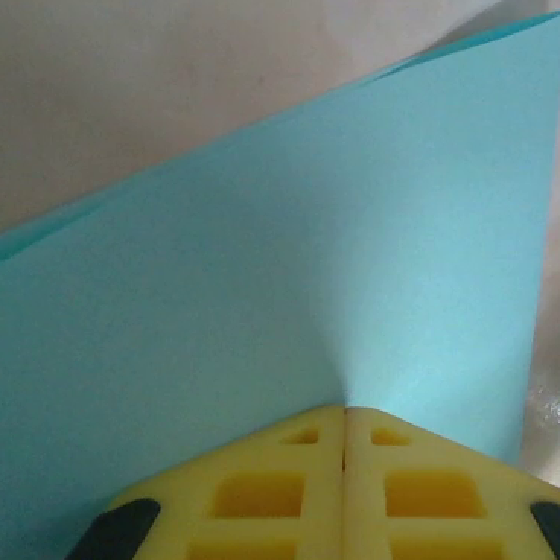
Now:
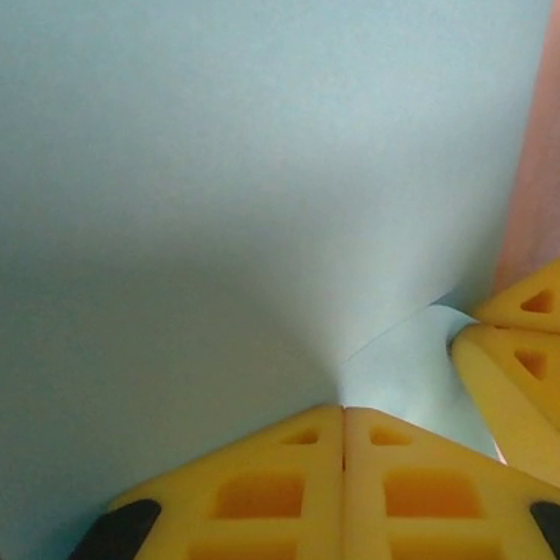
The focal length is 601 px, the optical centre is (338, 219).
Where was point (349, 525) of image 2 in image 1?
on the gripper
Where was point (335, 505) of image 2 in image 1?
on the gripper
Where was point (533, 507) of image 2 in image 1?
on the gripper
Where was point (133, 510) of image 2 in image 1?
on the gripper
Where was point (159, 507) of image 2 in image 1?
on the gripper
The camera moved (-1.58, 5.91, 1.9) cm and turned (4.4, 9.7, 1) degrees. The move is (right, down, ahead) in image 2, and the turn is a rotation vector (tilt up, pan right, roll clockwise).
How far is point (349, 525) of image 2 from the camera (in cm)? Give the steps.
Same point in image 1: it moves with the camera, so can't triangulate
Depth by eye ~ 6.0 cm
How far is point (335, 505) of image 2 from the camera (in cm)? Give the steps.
Same point in image 1: it moves with the camera, so can't triangulate
Depth by eye ~ 6.4 cm
